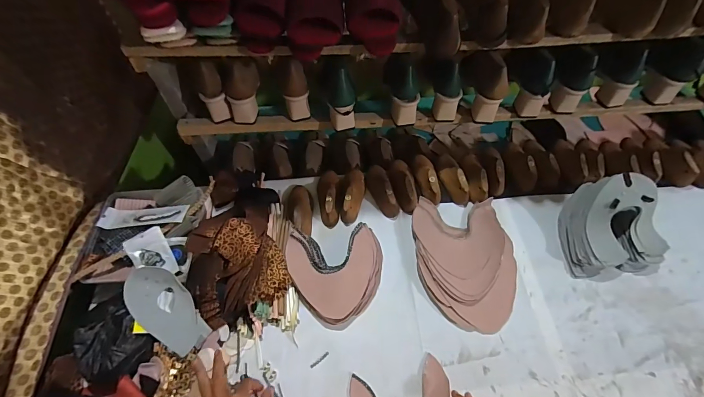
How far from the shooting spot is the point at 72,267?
636mm

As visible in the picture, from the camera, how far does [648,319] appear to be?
0.64m

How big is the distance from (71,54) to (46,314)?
0.50 m

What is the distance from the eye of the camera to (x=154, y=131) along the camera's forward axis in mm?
1031

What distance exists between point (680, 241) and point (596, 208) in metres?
0.24

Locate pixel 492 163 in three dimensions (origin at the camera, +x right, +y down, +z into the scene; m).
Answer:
(0.315, -0.077, 0.774)

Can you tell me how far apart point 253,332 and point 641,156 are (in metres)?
0.90

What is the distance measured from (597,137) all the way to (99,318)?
4.385ft

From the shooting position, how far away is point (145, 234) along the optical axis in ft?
2.18

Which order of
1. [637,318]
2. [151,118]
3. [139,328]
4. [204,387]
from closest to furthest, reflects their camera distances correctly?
[204,387], [139,328], [637,318], [151,118]

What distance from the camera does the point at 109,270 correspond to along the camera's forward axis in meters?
0.67

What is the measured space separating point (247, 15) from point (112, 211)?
0.48 m

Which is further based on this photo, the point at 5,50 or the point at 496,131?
the point at 496,131

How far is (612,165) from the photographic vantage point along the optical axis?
2.499 ft

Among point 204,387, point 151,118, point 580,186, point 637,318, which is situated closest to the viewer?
point 204,387

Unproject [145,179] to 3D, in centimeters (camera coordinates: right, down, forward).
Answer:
(-59.4, -5.4, 99.4)

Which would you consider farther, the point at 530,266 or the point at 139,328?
the point at 530,266

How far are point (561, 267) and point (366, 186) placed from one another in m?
0.43

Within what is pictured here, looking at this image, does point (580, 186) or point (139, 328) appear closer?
point (139, 328)

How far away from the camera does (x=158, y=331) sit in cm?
58.5

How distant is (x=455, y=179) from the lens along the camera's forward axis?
2.468 feet

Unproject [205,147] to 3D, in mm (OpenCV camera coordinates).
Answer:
(-396, -137, 934)

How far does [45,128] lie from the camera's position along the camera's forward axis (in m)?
0.63
